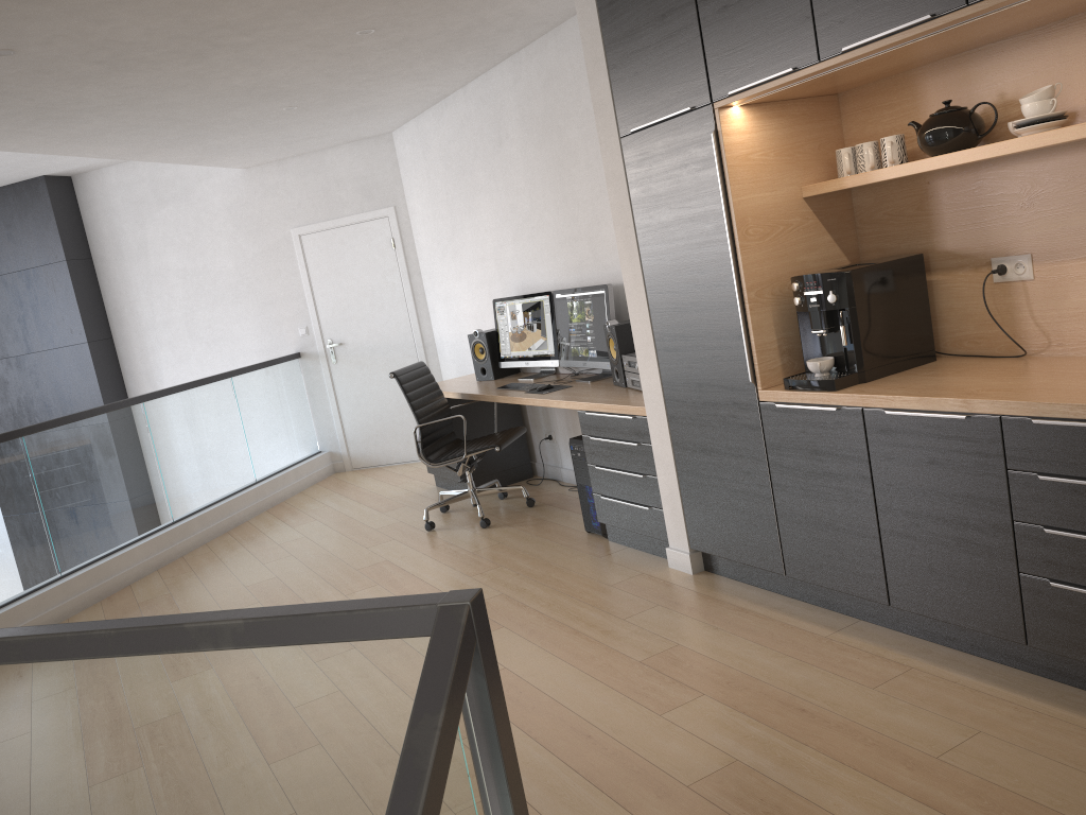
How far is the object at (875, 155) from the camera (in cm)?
336.2
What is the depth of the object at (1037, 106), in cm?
275.7
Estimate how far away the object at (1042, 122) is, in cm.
276.2
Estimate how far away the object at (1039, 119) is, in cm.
276.2
